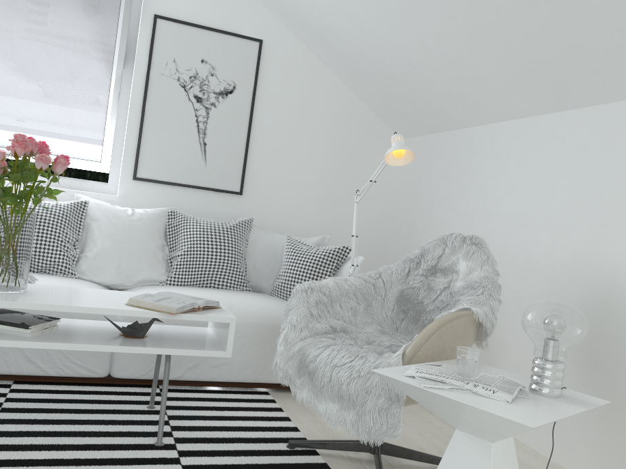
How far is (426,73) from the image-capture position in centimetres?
347

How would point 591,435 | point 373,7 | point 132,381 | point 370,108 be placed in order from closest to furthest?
point 591,435, point 132,381, point 373,7, point 370,108

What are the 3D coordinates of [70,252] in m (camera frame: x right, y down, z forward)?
(-1.32, 0.10, 3.31)

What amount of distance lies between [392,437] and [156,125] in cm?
268

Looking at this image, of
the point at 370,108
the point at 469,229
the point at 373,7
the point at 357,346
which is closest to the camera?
the point at 357,346

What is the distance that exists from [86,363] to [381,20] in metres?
2.34

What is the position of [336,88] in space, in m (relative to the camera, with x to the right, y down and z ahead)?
(0.17, -1.05, 4.34)

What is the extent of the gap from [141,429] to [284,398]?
0.87 m

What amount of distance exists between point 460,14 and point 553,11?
0.51 metres

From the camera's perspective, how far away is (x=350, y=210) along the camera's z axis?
14.6 feet

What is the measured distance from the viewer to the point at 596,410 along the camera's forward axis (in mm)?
2529

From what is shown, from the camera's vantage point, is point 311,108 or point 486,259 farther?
point 311,108

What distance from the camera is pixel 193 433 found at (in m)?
2.51

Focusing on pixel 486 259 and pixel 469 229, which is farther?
pixel 469 229

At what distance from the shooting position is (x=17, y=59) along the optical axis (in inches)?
152

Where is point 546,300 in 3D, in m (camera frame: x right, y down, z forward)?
(0.69, 0.20, 1.77)

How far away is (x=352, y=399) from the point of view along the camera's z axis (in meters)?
2.14

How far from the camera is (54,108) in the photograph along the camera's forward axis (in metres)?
4.07

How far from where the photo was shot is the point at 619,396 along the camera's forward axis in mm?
2426

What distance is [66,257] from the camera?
3.27 m

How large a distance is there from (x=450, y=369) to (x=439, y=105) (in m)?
2.23

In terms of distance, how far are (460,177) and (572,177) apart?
96cm

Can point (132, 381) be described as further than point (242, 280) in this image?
No
